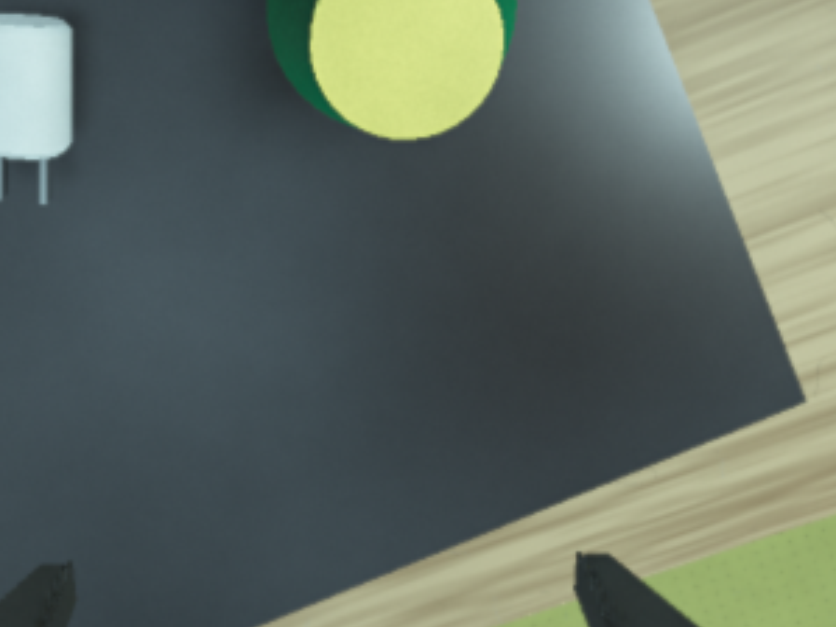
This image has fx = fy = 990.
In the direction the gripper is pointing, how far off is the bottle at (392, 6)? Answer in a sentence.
Counting only the direction the gripper points, the bottle at (392, 6) is ahead of the jaw tips by 3.0 cm.
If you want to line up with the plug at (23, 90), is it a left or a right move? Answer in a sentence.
For alignment with the plug at (23, 90), the direction of travel is left.
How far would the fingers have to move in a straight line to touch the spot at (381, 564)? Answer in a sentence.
Measured from the fingertips, the spot at (381, 564) is 21.1 cm away.
